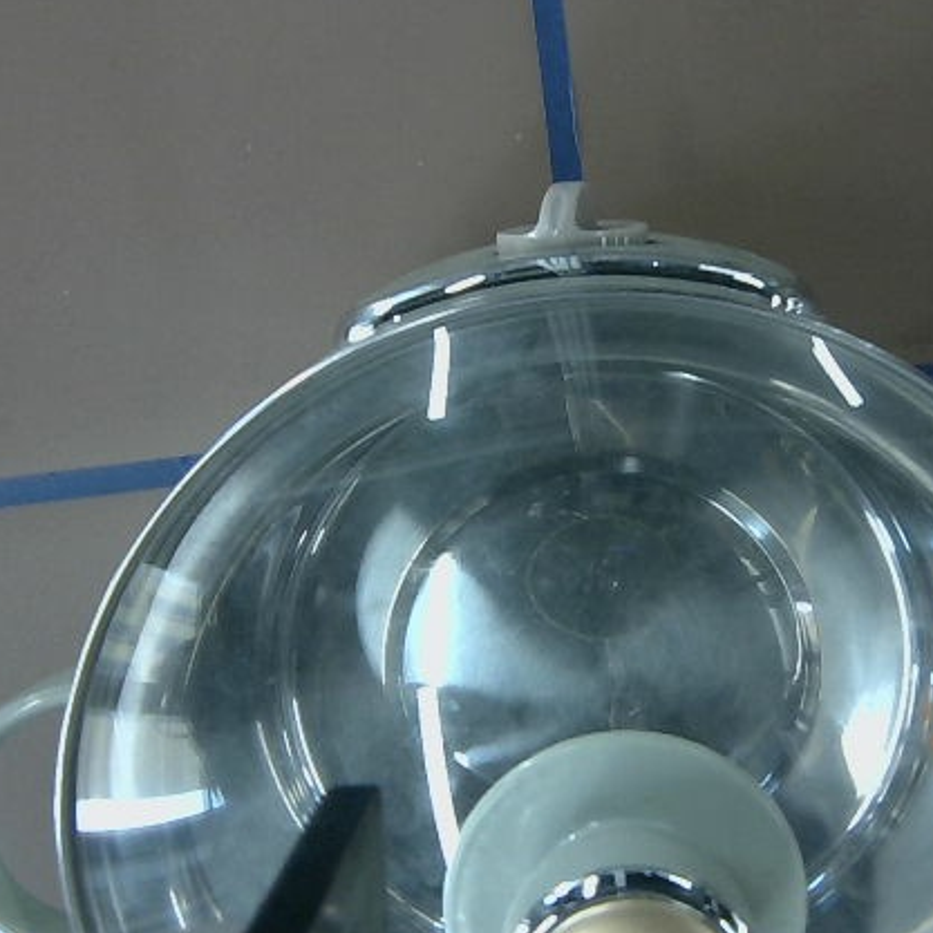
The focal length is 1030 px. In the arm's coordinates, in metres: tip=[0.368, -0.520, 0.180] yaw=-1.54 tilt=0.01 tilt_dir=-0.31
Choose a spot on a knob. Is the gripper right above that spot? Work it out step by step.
Knob: at (632, 916)
Going straight down, the gripper lands at: (658, 599)
Error right in the picture ≈ -0.010 m
Error up in the picture ≈ -0.023 m
Picture right, in the arm's axes = (cos(yaw), sin(yaw)) = (cos(-1.54), sin(-1.54)) = (0.031, -1.000)
Picture up, in the arm's axes = (-sin(yaw), cos(yaw)) = (1.000, 0.031)
Move = error right × picture right + error up × picture up = -0.010 × (0.031, -1.000) + (-0.023) × (1.000, 0.031) = (-0.023, 0.009) m
Target = tip + move = (0.368, -0.520) + (-0.023, 0.009) = (0.345, -0.511) m
Distance to move = √((-0.023)² + 0.009²) = 0.025 m
Lined up (within 0.02 m)? 0.025 ≥ 0.02, so no
